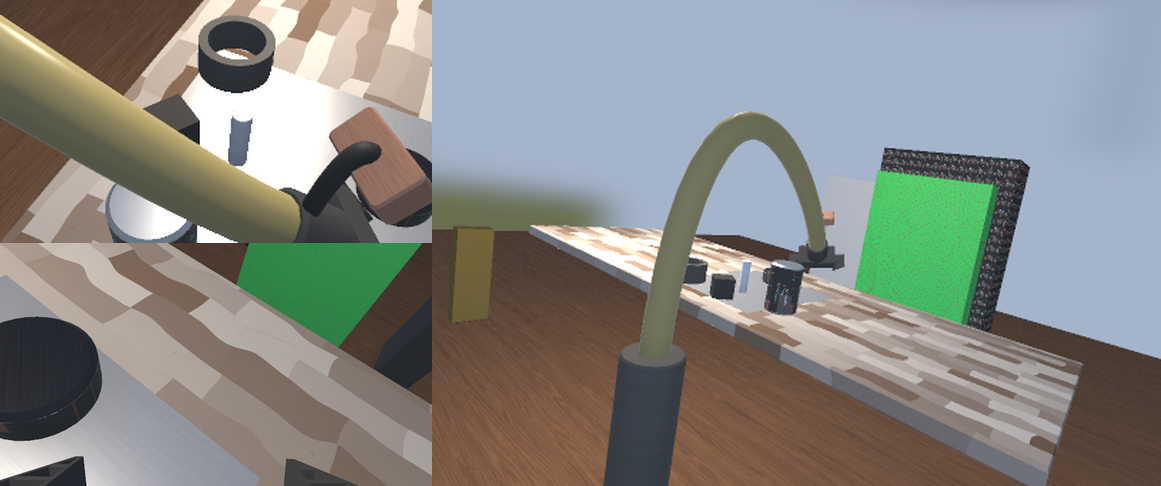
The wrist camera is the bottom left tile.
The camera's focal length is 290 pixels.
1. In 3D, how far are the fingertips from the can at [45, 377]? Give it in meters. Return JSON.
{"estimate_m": 0.118}
